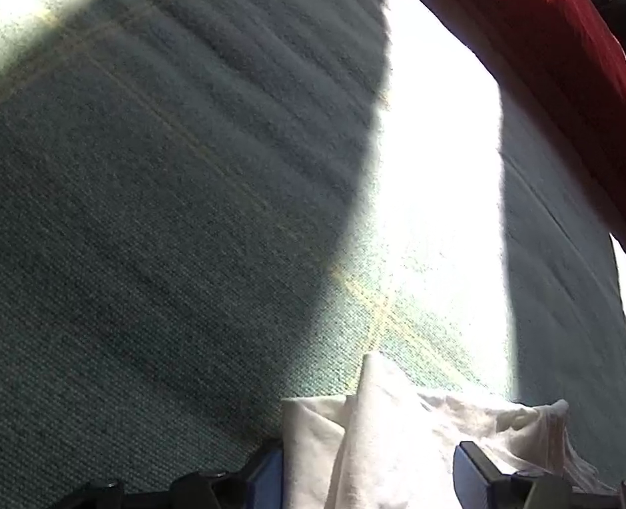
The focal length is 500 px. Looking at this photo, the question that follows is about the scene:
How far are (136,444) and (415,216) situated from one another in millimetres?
184

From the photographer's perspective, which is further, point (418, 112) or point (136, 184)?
point (418, 112)

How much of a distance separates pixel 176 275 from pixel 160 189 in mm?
30

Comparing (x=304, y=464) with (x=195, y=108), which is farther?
(x=195, y=108)

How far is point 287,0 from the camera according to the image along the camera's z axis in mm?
266

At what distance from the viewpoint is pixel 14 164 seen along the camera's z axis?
0.122 m

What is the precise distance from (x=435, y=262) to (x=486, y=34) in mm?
446

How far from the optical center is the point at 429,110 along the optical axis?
332 mm

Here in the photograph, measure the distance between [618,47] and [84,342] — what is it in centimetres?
100.2

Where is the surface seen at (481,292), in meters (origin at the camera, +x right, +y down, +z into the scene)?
(0.095, 0.020, 0.272)

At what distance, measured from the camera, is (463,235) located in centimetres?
28.6

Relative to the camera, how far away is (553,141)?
56.1 cm

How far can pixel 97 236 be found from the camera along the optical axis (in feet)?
0.436

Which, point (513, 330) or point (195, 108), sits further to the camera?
point (513, 330)

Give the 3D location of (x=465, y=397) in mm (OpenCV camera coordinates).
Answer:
(68, 63, 210)

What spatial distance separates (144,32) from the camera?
17.8cm

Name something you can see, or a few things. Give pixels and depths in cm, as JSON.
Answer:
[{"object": "T-shirt", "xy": [380, 437], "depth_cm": 15.6}]

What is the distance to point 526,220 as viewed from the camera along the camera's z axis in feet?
1.244
